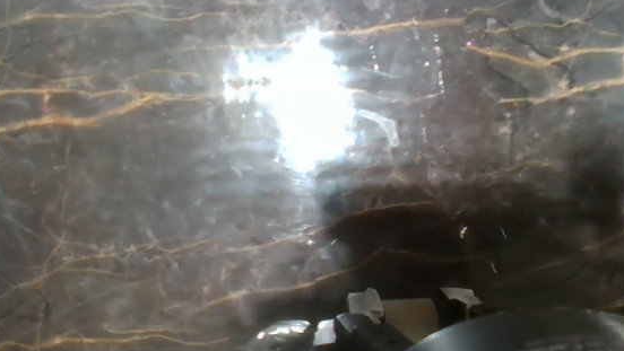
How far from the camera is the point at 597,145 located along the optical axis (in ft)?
0.751

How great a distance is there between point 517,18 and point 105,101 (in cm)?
18.6

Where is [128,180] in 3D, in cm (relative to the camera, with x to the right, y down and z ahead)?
(-8.3, 0.2, 23.3)

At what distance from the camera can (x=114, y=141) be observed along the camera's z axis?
23.3cm

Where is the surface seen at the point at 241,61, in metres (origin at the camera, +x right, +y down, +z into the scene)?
(-0.031, -0.051, 0.230)

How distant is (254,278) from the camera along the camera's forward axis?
0.234 m

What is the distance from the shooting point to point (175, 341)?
236mm

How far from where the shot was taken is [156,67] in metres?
0.231

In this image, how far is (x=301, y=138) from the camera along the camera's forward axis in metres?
0.231

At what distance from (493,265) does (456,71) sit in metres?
0.090

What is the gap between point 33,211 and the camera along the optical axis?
234mm

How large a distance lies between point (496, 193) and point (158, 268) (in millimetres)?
157

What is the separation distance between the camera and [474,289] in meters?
0.232

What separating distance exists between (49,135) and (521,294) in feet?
0.739

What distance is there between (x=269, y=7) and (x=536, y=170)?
140 mm

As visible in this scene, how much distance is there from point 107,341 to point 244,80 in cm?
13.5

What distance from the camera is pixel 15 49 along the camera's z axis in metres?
0.231

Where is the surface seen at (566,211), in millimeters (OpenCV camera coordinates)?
(115, 16, 230)
